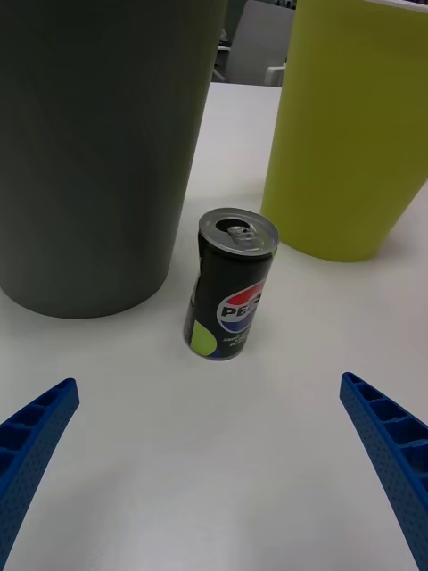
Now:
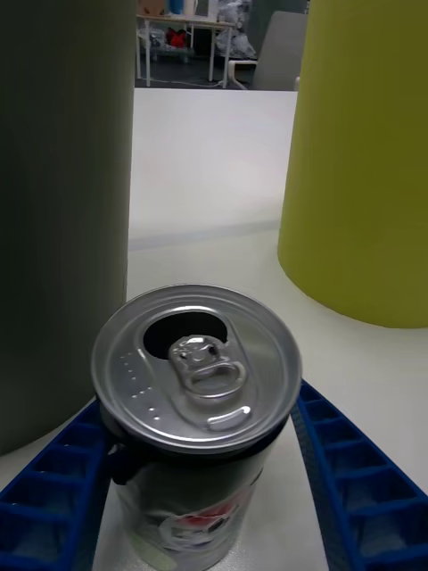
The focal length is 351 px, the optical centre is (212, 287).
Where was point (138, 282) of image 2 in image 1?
hidden
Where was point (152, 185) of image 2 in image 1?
hidden
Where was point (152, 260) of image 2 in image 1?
hidden
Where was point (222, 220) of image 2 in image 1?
[220, 190]
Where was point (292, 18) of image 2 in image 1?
[265, 8]
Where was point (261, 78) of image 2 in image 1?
[234, 66]
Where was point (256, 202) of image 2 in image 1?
[244, 178]
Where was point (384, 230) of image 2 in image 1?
[330, 193]
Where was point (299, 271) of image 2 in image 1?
[277, 223]
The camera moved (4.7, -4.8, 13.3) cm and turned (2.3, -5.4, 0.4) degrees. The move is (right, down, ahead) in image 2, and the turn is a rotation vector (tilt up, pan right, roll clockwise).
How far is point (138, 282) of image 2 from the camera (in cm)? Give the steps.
In image 1: hidden, so can't triangulate
Depth by eye ~ 27.1 cm
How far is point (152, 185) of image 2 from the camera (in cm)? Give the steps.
In image 1: hidden, so can't triangulate
Depth by eye ~ 40.9 cm
